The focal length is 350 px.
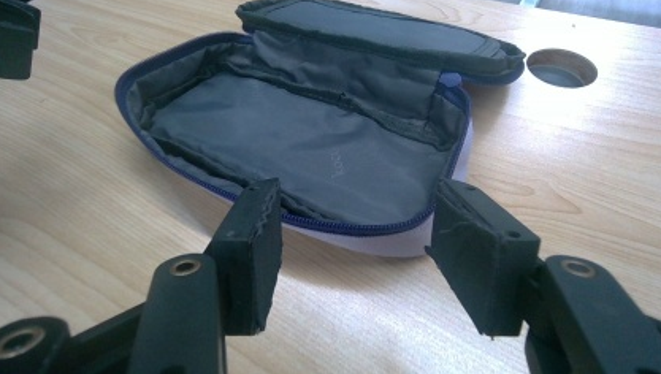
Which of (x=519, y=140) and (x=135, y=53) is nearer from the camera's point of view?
(x=519, y=140)

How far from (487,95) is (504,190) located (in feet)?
0.28

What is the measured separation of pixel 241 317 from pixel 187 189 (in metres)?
0.17

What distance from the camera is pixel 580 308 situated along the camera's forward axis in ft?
0.19

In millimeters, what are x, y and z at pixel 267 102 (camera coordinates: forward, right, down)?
(250, -46, -62)

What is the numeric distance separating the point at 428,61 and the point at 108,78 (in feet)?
0.88

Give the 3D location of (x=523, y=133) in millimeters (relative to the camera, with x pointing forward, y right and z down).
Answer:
(231, 130, -36)

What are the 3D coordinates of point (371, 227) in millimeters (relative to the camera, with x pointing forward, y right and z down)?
(151, 18, 18)

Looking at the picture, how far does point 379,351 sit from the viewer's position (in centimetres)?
16.1

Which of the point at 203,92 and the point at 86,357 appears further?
the point at 203,92

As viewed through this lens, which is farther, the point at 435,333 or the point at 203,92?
the point at 203,92

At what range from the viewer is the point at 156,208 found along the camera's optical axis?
8.47 inches

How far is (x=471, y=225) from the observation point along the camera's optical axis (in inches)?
3.14

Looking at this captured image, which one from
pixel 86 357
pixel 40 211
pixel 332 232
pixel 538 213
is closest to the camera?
pixel 86 357

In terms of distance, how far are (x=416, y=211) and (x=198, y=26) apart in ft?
0.95

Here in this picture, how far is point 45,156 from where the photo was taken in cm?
24.8

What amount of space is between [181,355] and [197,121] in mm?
212

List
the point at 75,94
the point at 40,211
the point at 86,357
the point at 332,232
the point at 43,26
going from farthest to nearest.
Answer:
the point at 43,26, the point at 75,94, the point at 40,211, the point at 332,232, the point at 86,357

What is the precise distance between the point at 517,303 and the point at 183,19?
0.39 meters

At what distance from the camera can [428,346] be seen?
161 millimetres

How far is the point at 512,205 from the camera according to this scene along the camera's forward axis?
0.659 feet

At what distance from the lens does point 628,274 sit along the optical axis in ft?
0.57

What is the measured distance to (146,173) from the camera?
23.2 centimetres
